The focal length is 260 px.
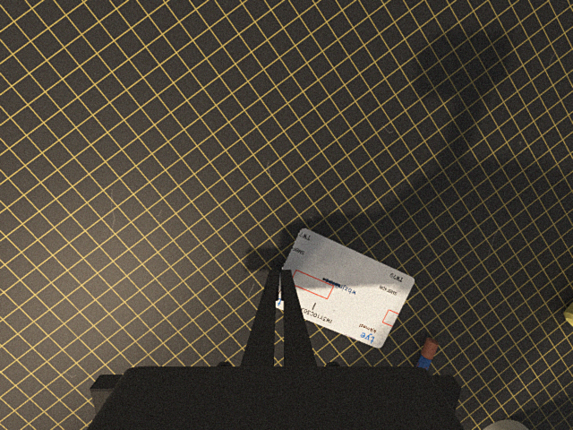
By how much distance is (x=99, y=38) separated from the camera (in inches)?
5.59

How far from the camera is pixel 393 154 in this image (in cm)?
16.6

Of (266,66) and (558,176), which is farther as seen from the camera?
(558,176)

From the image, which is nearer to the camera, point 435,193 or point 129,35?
point 129,35

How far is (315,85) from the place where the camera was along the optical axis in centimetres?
15.7

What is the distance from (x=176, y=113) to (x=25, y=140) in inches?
3.23

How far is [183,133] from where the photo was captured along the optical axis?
0.152 m

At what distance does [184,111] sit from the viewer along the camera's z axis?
0.150 m

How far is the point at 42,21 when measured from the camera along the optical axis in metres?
0.138

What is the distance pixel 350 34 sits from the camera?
6.13 inches

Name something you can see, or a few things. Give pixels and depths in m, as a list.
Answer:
- card (346,288): 0.172 m

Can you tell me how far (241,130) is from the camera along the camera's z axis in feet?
0.508

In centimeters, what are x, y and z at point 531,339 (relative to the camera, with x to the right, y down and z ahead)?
(17.9, 9.1, 19.2)

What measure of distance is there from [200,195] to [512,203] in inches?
8.14

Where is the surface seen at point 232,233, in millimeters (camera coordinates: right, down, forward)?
(-33, 11, 161)

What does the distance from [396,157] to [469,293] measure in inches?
4.30
